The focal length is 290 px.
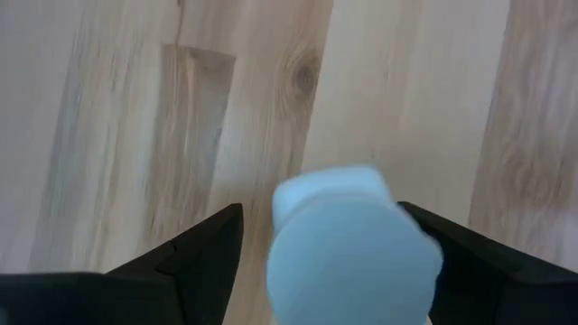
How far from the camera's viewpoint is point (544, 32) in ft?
0.49

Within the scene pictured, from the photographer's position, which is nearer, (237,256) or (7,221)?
(237,256)

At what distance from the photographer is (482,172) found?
5.93 inches

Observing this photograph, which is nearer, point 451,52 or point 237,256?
point 237,256

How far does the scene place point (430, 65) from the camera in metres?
0.15

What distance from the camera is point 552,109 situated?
14.9 centimetres

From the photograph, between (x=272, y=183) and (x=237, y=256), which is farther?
(x=272, y=183)

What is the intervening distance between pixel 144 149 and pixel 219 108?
0.05m

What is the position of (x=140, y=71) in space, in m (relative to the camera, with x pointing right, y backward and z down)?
(-0.081, -0.155, -0.050)

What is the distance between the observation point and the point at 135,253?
0.507 ft

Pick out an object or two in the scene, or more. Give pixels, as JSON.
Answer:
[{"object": "white medicine bottle", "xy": [348, 248]}]

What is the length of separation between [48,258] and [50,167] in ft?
0.16

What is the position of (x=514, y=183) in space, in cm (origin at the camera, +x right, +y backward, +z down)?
(11.5, -15.0, 0.9)

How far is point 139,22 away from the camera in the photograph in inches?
6.09

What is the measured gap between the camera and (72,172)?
15.5 cm

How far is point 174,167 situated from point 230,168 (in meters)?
0.03

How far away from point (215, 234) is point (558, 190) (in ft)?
0.57

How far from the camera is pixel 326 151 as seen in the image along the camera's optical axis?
15.3 cm
